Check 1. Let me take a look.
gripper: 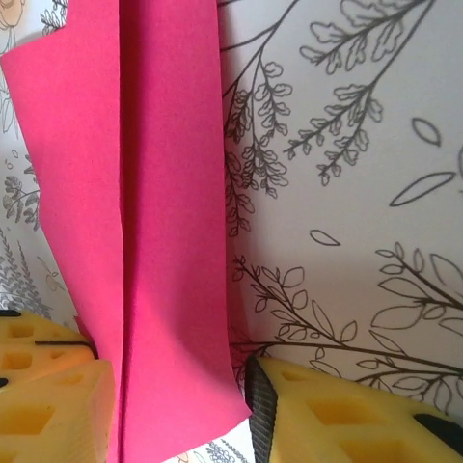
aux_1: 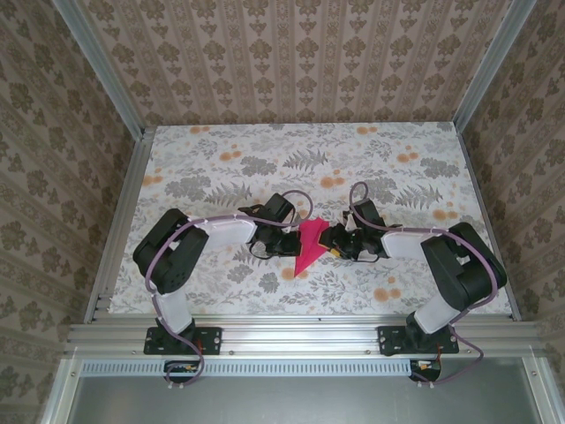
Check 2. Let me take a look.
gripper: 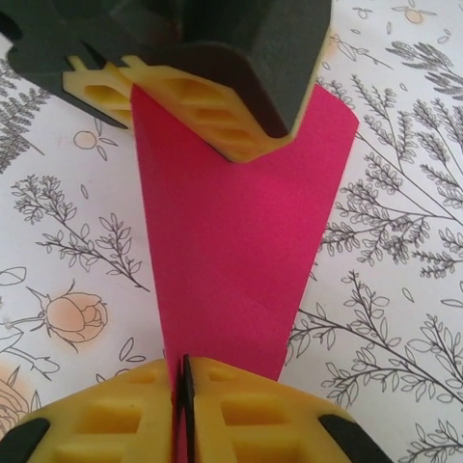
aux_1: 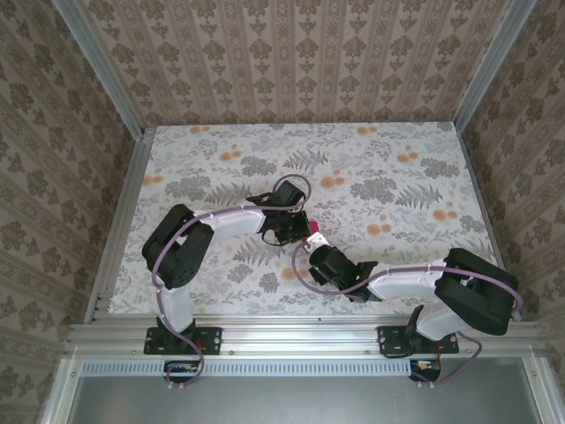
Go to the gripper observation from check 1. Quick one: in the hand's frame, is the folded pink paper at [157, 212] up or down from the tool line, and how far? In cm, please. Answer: It's 3.6 centimeters up.
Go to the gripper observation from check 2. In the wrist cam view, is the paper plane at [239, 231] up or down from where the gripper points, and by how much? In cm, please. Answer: Approximately 1.7 centimeters up.
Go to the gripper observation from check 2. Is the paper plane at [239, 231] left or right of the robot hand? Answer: Right, that's it.
